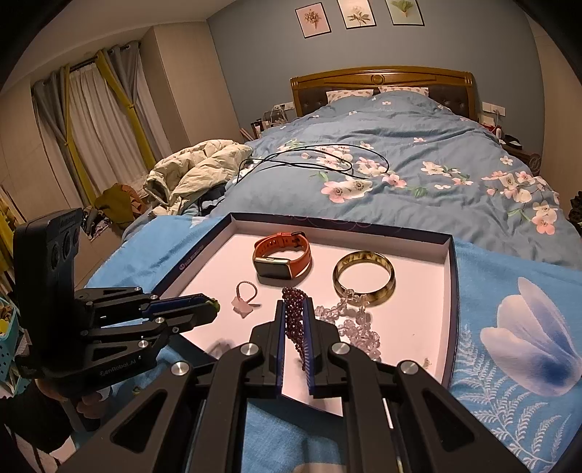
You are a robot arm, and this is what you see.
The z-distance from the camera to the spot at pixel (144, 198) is 177cm.
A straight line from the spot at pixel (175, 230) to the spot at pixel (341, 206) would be 35cm long.
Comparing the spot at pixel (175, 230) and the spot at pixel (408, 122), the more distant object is the spot at pixel (408, 122).
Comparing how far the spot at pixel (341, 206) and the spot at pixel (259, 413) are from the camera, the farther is the spot at pixel (341, 206).
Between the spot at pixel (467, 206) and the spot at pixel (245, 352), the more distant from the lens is the spot at pixel (467, 206).
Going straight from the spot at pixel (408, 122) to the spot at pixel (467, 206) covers 76cm.
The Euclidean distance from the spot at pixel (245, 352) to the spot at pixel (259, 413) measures 11cm.
